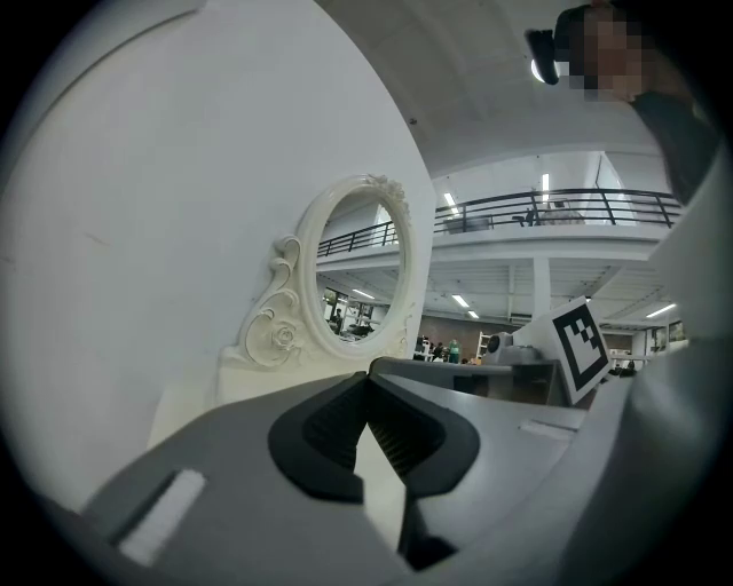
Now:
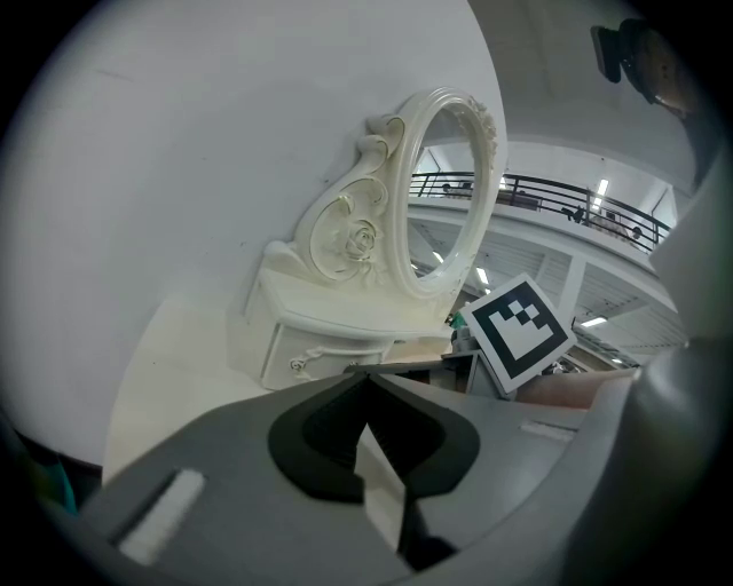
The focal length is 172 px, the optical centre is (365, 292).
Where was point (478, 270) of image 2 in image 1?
[454, 297]
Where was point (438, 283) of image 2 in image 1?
[378, 340]
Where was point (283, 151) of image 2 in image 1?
[219, 288]
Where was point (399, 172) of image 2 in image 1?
[302, 278]
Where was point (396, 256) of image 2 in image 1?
[321, 337]
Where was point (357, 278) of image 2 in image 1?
[292, 360]
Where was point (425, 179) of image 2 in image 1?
[385, 228]
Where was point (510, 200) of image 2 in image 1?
[462, 227]
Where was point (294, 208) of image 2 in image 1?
[235, 323]
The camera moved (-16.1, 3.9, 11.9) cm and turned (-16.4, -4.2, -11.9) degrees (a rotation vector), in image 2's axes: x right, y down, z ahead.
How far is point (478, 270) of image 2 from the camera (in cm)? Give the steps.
In image 1: (454, 297)
Lens distortion: too large to triangulate
Estimated depth ≈ 442.0 cm
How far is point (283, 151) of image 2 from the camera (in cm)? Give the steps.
In image 1: (219, 288)
Lens distortion: too large to triangulate
Estimated depth ≈ 19.2 cm
